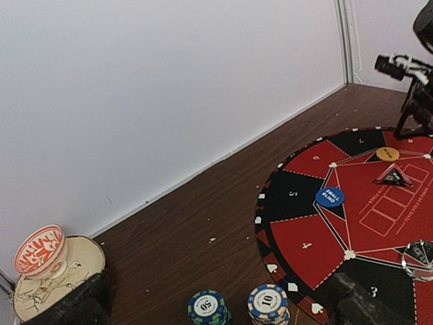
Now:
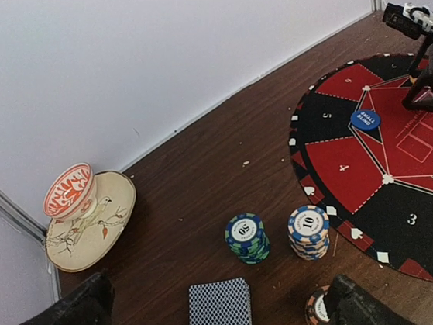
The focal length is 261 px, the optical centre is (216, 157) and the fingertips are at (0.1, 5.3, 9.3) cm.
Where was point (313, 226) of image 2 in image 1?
[272, 304]
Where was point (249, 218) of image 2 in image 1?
[211, 295]
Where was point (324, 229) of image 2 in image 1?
[283, 307]
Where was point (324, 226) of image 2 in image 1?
[283, 303]
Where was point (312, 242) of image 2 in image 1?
[270, 318]
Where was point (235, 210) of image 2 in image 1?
[199, 285]
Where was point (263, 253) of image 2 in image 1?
out of view
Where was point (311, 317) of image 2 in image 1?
out of view
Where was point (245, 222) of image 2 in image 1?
[207, 298]
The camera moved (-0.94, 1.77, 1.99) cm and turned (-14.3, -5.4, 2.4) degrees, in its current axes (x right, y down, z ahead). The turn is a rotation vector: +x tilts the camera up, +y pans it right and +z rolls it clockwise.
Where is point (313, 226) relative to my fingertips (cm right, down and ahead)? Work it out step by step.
In image 1: (272, 304)
Lens distortion: noticeable, but triangulation still works here
Without the rotation = (272, 304) rotated by (14.3, 5.4, -2.4) degrees = (296, 227)
Shift in x = 296 - 313 = -17 px
Pixels from centre = 296 - 216 = 80 px
Depth = (focal length × move right - pixels from centre × move ahead) / shift = (261 × (-0.94) - 80 × 1.99) / (-17) = (-245.34 - 159.2) / (-17) = -404.54 / (-17) = 23.8 cm
Right of the camera ≈ 9.5 cm
Down from the camera ≈ 6.7 cm
From the fingertips = (right, down, depth) - fingertips = (9.5, 6.7, 23.8) - (0.1, 5.3, 9.3) = (9.4, 1.4, 14.5) cm
Would the fingertips close on that exact spot? no
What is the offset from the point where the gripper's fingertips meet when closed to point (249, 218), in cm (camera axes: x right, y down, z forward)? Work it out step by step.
In image 1: (211, 295)
Lens distortion: too large to triangulate
Depth ≈ 26.5 cm
Right of the camera ≈ 3.5 cm
Down from the camera ≈ 6.3 cm
From the fingertips = (right, down, depth) - fingertips = (3.5, 6.3, 26.5) - (0.1, 5.3, 9.3) = (3.4, 1.0, 17.2) cm
Would the fingertips close on that exact spot? no
